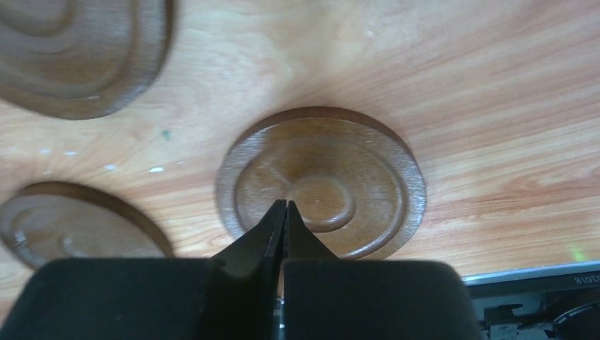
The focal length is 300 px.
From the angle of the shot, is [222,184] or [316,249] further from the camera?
[222,184]

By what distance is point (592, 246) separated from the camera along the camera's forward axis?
0.178 meters

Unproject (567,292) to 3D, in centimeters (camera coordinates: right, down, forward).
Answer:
(17.6, 8.1, 19.6)

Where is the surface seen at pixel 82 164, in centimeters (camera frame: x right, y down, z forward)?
(-12.0, -0.2, 16.7)

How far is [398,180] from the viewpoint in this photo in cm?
15.0

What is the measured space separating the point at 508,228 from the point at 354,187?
0.098 meters

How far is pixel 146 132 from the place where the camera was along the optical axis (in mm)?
152

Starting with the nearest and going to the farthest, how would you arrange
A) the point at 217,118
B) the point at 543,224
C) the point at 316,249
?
the point at 316,249, the point at 217,118, the point at 543,224

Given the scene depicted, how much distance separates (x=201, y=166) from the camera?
0.163 metres

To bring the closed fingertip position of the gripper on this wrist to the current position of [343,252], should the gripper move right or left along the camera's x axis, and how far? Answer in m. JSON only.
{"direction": "right", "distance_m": 0.034}

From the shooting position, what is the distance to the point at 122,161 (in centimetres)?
16.4

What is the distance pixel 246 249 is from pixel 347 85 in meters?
0.082

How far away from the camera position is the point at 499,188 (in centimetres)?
15.7

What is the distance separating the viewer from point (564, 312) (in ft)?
0.642

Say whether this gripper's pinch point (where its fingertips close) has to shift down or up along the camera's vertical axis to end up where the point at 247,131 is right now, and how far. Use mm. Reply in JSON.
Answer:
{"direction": "up", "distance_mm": 37}

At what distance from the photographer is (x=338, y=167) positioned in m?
0.149

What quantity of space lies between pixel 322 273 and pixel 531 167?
16.2cm

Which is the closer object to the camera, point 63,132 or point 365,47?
point 365,47

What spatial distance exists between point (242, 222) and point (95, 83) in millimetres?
98

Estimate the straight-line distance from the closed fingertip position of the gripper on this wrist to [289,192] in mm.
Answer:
13

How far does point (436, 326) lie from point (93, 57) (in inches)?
5.84

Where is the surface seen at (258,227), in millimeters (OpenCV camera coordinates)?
(-14, 21, 107)

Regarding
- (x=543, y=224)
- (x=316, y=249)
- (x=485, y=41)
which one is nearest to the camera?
(x=316, y=249)

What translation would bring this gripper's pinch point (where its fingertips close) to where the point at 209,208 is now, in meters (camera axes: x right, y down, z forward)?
(-0.047, 0.004, 0.031)

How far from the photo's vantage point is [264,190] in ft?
0.527

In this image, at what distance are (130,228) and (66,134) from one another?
0.207 ft
